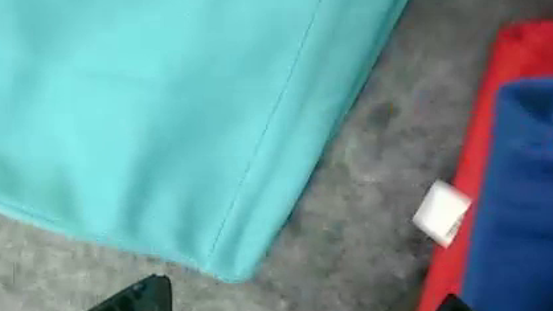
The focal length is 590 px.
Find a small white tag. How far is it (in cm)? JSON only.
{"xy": [437, 212], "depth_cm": 18.2}
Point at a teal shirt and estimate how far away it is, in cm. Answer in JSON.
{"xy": [72, 39], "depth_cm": 16.5}
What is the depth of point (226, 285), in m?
0.22
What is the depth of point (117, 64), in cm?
16.8
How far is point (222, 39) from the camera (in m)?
0.16
